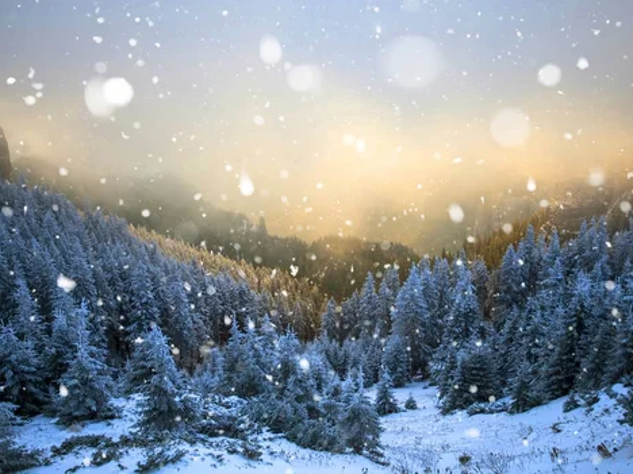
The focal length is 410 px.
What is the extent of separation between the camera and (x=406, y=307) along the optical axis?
50369 mm

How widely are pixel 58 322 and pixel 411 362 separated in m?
37.3

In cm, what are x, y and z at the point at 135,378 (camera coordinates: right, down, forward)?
(-860, 682, 2018)

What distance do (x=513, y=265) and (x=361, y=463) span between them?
4973cm

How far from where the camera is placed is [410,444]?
20.5m

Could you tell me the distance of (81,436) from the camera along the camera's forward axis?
57.7 ft

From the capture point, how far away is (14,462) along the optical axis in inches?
539

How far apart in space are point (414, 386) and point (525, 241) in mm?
33623

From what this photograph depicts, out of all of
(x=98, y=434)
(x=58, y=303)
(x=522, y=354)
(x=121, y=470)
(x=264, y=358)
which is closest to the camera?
(x=121, y=470)

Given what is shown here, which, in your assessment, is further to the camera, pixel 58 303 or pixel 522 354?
pixel 58 303

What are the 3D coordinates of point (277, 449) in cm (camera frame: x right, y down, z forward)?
(-153, 868, 1678)

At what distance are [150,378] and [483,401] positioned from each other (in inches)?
869

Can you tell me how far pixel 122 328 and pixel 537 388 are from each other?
46962 mm

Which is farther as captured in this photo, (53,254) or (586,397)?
(53,254)

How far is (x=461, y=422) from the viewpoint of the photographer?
80.1 ft

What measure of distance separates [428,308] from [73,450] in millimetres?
45291

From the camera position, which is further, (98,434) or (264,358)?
(264,358)

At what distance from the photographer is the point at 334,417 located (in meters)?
20.1

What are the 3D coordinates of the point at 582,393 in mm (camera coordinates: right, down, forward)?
(14023, 8281, 20569)

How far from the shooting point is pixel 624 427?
13713 mm

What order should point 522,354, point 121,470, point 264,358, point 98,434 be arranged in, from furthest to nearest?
point 522,354 > point 264,358 > point 98,434 > point 121,470

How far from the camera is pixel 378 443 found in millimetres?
17601

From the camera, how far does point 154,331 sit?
19330mm
